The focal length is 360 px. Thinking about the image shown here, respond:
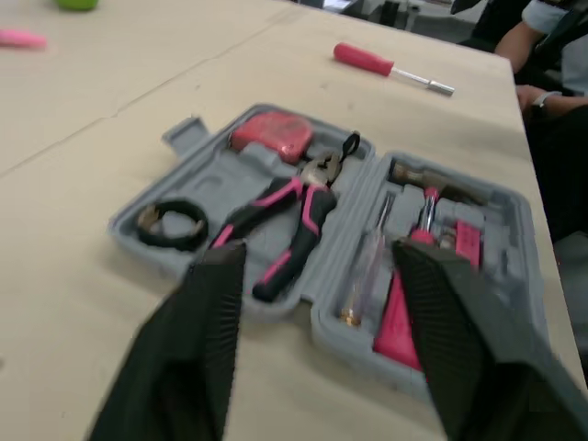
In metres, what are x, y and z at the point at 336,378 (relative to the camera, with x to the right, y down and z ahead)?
(0.022, 0.078, 0.180)

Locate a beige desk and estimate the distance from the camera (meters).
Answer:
(92, 119), 0.329 meters

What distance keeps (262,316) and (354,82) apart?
38.7 cm

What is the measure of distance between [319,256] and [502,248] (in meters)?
0.138

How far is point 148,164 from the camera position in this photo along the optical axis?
29.0 cm

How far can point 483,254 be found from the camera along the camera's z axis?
0.239 m

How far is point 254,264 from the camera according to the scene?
0.212 m

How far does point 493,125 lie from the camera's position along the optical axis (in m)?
0.441

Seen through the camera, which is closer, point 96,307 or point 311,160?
point 96,307

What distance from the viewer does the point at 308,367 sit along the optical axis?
18.3 centimetres

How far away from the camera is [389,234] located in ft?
0.790

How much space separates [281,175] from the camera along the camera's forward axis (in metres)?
0.273

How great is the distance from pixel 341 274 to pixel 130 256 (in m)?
0.128

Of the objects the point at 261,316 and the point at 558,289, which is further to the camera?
the point at 558,289

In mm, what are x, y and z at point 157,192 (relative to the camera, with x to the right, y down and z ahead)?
(-89, -20, 235)

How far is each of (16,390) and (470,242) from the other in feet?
0.878

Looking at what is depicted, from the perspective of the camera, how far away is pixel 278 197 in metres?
0.245

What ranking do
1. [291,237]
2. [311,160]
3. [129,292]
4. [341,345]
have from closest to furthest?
[341,345] < [129,292] < [291,237] < [311,160]
